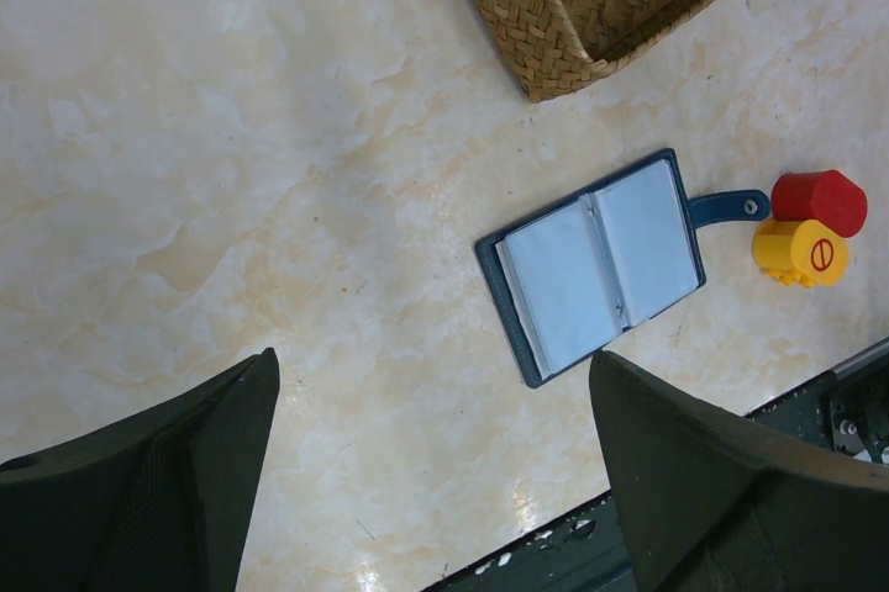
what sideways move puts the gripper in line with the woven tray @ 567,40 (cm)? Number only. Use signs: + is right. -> +6.5
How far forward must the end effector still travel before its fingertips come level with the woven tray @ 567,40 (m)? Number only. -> 0.180
